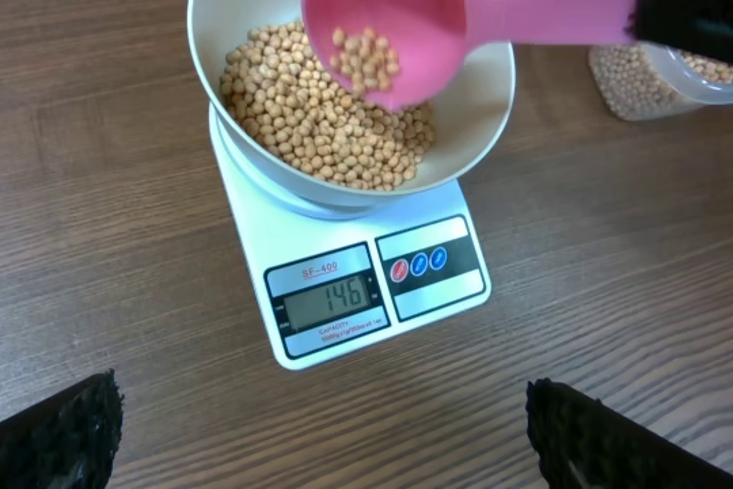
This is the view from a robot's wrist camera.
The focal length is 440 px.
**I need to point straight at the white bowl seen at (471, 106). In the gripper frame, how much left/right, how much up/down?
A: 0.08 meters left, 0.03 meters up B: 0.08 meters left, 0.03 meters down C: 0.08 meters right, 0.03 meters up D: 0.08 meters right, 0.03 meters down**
C

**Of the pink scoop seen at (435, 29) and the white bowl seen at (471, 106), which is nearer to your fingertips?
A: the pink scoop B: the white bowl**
A

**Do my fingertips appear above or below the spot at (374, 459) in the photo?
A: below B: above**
B

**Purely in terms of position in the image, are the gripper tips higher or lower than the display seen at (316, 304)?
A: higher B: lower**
B

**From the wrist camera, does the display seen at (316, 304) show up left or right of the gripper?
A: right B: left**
B

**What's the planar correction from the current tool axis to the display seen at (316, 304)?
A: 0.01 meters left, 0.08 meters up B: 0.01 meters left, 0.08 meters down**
B

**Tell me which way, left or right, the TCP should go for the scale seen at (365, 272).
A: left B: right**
B

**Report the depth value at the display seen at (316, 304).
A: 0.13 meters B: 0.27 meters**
B

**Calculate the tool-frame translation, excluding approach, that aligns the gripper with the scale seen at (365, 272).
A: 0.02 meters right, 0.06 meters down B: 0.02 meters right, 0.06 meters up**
A

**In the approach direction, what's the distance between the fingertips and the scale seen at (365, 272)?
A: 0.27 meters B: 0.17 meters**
B

